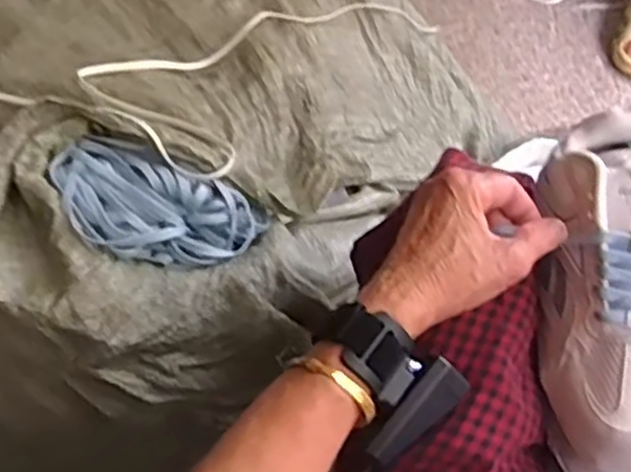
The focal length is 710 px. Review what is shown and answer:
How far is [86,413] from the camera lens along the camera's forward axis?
1.970ft

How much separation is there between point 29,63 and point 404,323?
1.688 ft

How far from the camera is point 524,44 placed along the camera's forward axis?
126.7cm

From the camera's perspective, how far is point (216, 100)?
2.470 feet

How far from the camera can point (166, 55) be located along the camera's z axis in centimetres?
78.9

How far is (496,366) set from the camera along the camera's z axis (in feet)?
1.403

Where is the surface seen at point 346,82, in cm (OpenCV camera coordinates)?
(3.8, -17.6, 83.8)

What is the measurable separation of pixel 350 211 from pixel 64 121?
0.280 meters

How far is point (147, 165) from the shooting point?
62.5 centimetres

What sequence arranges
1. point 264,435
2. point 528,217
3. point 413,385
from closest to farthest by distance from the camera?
point 264,435
point 413,385
point 528,217

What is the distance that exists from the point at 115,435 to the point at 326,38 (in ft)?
1.633

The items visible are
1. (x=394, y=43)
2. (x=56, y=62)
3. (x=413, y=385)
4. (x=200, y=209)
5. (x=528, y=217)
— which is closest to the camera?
(x=413, y=385)

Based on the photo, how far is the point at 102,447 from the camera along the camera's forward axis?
25.23 inches

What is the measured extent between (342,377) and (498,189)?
155 mm

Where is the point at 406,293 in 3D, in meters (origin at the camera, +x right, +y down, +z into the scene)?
(0.049, 0.031, 0.378)

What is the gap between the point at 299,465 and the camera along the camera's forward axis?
0.335 meters

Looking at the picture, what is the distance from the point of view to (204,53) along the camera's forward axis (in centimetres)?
79.5

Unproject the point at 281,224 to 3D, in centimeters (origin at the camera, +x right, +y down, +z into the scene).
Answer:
(-3.0, -1.0, 69.0)

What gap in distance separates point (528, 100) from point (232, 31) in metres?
0.577

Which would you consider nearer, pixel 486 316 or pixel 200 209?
pixel 486 316

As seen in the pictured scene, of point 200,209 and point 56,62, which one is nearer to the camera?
point 200,209

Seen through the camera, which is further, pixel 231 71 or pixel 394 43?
pixel 394 43

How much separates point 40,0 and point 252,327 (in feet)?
1.503
